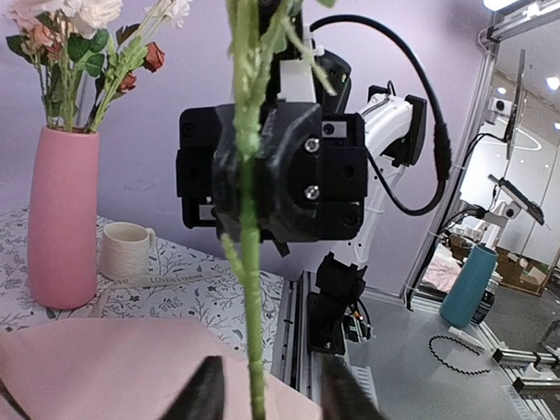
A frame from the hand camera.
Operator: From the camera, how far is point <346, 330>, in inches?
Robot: 23.2
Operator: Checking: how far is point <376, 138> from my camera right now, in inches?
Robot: 14.2
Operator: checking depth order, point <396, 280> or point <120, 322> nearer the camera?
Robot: point <120, 322>
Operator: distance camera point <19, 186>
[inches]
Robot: 23.7
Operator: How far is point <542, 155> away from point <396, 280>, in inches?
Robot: 157.1
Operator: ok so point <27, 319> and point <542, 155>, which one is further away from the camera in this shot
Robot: point <542, 155>
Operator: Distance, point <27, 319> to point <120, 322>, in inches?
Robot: 6.0
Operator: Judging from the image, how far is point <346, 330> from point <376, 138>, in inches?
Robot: 15.7
